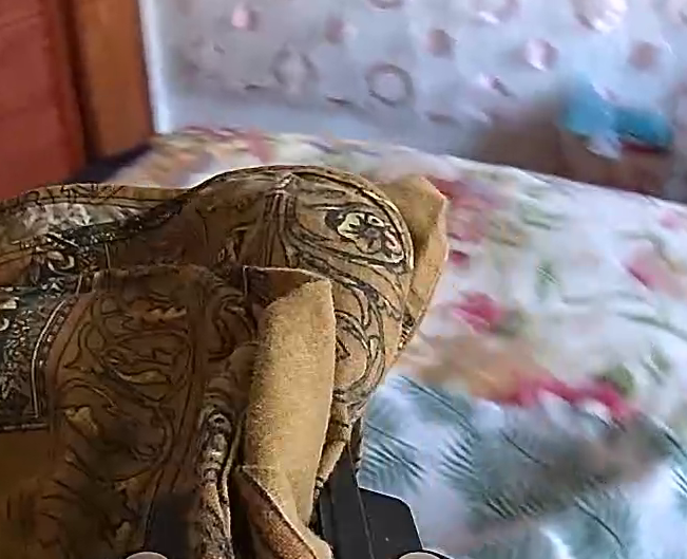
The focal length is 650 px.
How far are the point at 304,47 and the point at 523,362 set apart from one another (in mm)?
1491

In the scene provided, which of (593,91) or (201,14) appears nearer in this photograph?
(593,91)

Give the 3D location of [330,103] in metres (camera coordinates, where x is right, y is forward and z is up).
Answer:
(-0.035, 2.033, 0.557)

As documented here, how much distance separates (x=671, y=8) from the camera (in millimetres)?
1512

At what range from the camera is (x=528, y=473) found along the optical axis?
59.0 cm

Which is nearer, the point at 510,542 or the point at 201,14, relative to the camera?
the point at 510,542

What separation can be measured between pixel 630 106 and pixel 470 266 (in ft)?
3.451

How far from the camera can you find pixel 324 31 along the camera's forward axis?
1.919 m

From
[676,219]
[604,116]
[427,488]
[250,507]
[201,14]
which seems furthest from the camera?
[201,14]

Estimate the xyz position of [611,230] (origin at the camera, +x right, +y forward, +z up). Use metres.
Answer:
(0.465, 1.070, 0.082)

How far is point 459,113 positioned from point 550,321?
118.6 centimetres

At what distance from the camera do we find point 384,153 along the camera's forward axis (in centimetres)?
133.1

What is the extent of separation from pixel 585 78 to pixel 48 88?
1394 mm

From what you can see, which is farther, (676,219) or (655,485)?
(676,219)

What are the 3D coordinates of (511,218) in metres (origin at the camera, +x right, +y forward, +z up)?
(0.288, 1.097, 0.103)

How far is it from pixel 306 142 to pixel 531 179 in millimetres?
470

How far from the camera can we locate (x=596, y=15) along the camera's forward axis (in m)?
1.608

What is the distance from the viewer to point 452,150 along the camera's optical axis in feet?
6.446

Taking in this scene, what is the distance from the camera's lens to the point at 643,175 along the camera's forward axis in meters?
1.533

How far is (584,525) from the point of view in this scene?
0.487m

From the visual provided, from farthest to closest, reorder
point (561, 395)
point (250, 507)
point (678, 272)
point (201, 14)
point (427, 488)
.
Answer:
point (201, 14)
point (678, 272)
point (561, 395)
point (427, 488)
point (250, 507)

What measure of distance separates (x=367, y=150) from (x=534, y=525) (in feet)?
3.188

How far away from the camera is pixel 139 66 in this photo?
2169mm
